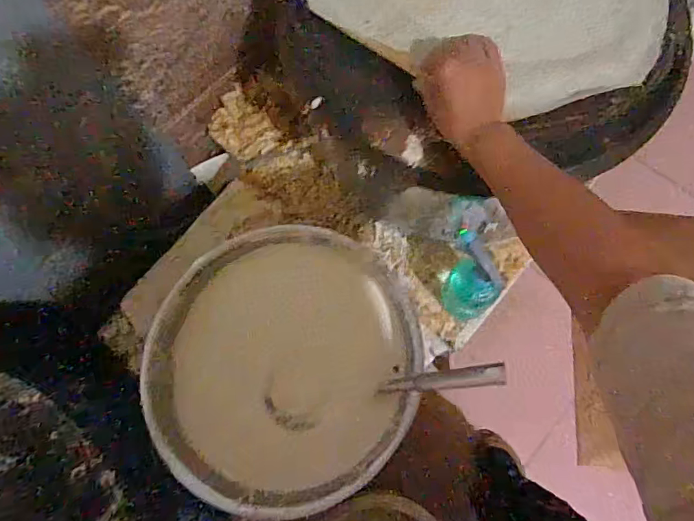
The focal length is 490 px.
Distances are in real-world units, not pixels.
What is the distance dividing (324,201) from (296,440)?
1.284 feet

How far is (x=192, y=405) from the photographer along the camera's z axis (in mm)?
745

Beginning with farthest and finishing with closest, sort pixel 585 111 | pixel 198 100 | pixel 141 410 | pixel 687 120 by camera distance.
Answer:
pixel 687 120
pixel 198 100
pixel 141 410
pixel 585 111

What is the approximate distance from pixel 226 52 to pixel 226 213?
287 mm

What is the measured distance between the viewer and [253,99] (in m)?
0.914

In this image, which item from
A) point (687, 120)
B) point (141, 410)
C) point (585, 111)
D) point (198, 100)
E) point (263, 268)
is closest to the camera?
point (585, 111)

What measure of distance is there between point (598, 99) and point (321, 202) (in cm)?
47.8

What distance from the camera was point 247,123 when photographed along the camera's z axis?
923 mm

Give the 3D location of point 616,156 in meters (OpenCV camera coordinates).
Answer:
(0.326, -0.126, 0.571)

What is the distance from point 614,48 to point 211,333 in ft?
2.273

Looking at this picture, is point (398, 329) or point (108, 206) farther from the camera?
point (108, 206)

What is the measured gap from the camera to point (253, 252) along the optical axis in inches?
31.13

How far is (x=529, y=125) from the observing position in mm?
572

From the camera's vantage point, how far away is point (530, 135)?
57.2cm

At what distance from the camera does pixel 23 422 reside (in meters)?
0.623

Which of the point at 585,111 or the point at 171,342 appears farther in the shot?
the point at 171,342

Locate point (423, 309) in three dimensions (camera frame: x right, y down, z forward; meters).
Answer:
(0.127, 0.080, 0.815)

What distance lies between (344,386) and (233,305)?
0.696 feet

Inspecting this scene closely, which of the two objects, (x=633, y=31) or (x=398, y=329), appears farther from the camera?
(x=398, y=329)

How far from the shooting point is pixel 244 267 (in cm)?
78.9

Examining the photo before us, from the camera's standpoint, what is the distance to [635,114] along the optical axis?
22.31 inches

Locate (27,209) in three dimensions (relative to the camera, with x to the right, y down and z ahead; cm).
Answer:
(-47.3, -7.8, 75.3)

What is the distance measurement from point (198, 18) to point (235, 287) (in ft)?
1.419
